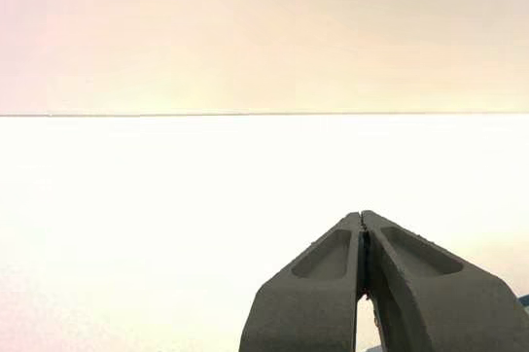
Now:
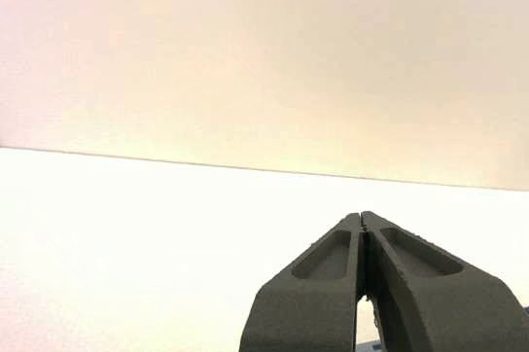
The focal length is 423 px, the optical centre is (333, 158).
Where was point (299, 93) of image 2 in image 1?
[307, 21]
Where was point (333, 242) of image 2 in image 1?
on the gripper
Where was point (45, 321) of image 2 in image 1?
[40, 323]
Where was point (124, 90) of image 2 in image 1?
[94, 39]
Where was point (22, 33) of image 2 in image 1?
out of view
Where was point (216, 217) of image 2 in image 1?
[224, 179]
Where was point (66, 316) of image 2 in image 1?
[63, 315]
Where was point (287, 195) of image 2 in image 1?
[304, 144]
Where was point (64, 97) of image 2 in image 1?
[25, 54]
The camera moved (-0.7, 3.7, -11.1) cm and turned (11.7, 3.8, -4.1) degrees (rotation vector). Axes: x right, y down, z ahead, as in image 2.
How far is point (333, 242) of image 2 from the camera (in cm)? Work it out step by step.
In image 1: it moves with the camera, so can't triangulate
Depth ≈ 10.9 cm
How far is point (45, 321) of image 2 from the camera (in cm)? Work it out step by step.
In image 1: (40, 323)
Lens distortion: small
Corrected for the turn = (40, 323) rotated by (-11.7, -3.8, 4.1) degrees = (-56, 418)
Parallax in x = -56 - 45 = -101 px
Pixels from centre = -56 - 333 = -389 px
Depth = (focal length · move right - pixels from centre · move ahead) / parallax = (423 · (-0.7) - (-389) · (-11.1)) / (-101) = (-296.1 - 4317.9) / (-101) = -4614 / (-101) = 45.7 cm
